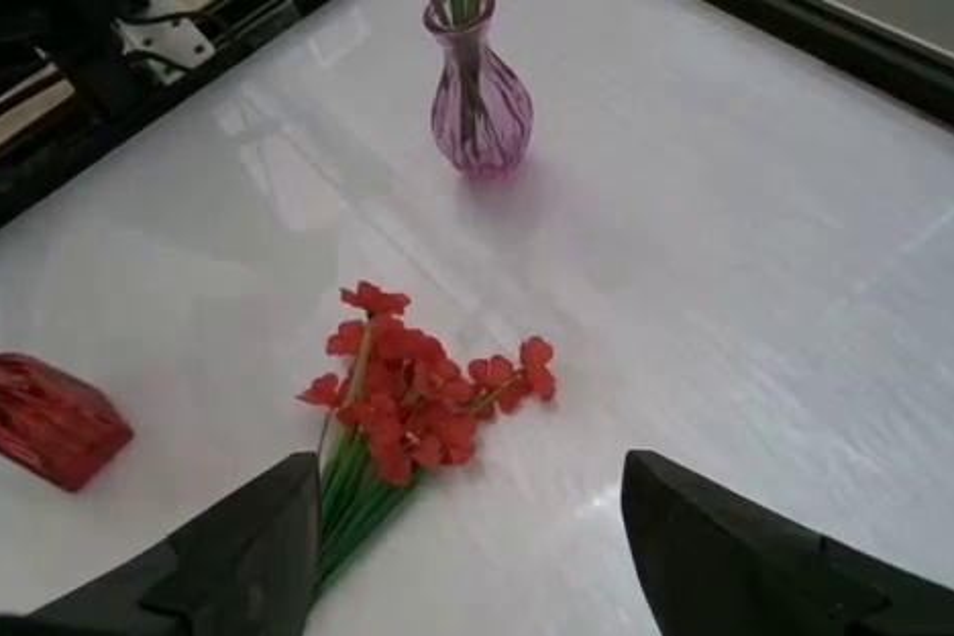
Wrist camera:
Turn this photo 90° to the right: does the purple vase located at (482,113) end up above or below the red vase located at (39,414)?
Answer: Below
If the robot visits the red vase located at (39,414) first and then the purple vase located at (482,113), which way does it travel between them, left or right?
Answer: Right
